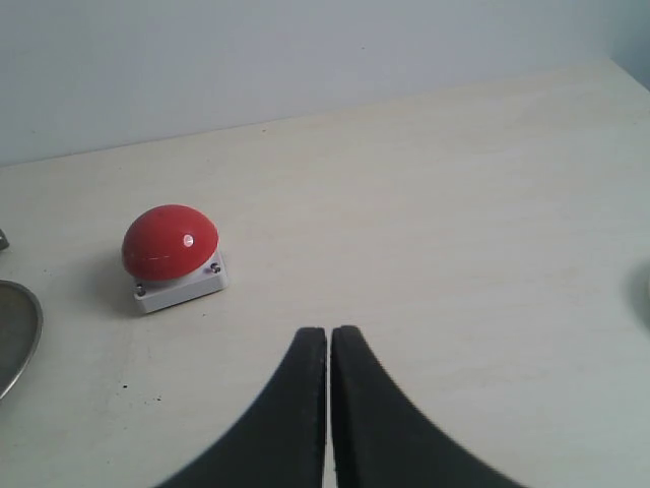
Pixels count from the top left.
Estimate the distance between the camera and the point at (580, 286).
The depth is 16.7 inches.
Who is nearer to the camera, the point at (231, 23) or the point at (255, 321)?
The point at (255, 321), I think.
Tell me the distance from the camera to the button at (169, 242).
About 17.5 inches.
The point at (49, 425) — depth?
Somewhere near 15.8 inches.
From this vantage point, how far off is the point at (375, 108)?
Depth: 27.2 inches.
If I drew a straight line from the button at (169, 242) to the point at (231, 23), how long would it be?
My estimate is 12.2 inches.
